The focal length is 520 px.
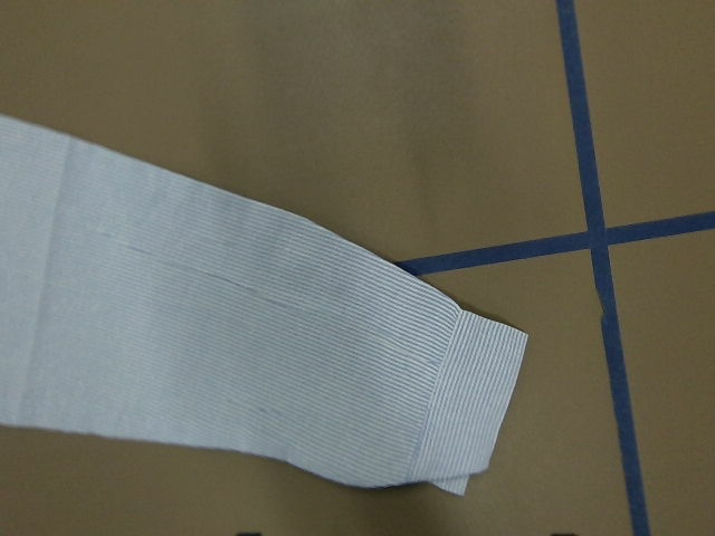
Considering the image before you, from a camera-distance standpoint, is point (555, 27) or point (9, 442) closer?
point (555, 27)

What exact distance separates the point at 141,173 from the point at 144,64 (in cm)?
6.6

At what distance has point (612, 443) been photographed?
11.88 inches

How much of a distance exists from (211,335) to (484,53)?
9.14 inches

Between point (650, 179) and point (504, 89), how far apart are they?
0.098 metres

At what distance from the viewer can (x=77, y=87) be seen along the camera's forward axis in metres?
0.316

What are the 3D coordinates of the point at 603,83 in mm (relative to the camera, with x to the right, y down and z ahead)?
(139, -104, 294)

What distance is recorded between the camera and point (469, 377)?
30.3cm

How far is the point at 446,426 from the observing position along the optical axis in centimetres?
30.3

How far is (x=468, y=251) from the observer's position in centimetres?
30.4

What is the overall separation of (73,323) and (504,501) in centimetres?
28.6

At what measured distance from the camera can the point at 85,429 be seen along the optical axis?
324 millimetres

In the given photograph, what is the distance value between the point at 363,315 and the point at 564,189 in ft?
0.451

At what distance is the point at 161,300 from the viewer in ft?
1.039

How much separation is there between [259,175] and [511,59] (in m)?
0.161

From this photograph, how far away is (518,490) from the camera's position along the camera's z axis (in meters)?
0.307

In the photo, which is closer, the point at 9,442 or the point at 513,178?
the point at 513,178

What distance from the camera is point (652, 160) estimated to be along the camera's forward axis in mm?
294

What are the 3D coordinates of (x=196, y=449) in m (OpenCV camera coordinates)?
(-0.101, 0.114, 0.321)

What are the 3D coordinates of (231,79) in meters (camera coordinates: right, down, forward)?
(-0.076, -0.112, 0.309)
